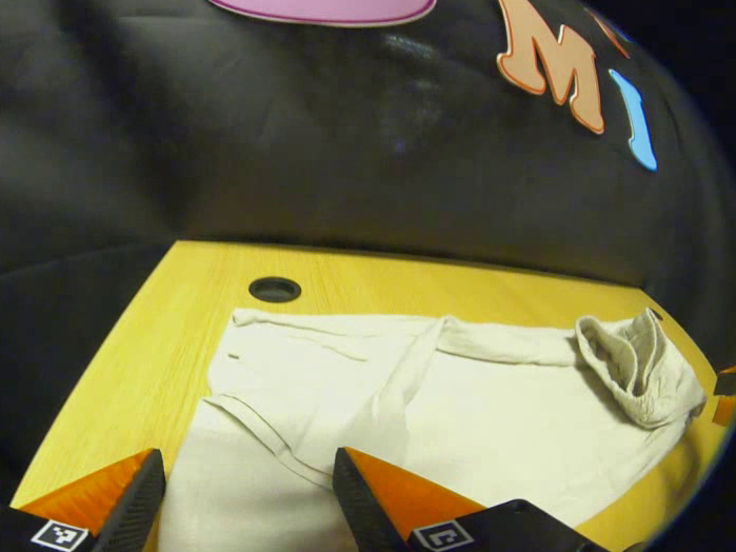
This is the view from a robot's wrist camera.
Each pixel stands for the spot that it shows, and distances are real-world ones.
point-to-point distance the point at (281, 487)–the point at (82, 511)	9.6 cm
point-to-point distance the point at (88, 242)–the point at (281, 462)	39.9 cm
point-to-point distance the point at (204, 62)–the point at (56, 387)	56.9 cm
